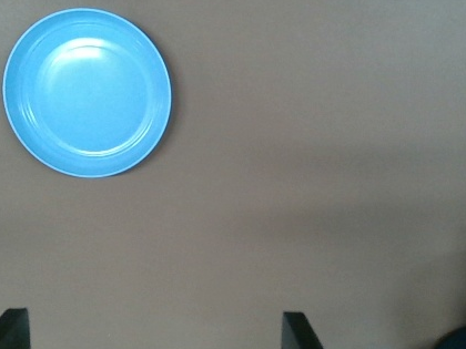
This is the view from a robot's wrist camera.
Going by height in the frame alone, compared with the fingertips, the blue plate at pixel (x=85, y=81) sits higher.
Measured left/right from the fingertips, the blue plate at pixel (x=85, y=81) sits 0.109 m left.
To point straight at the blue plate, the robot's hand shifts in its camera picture up.
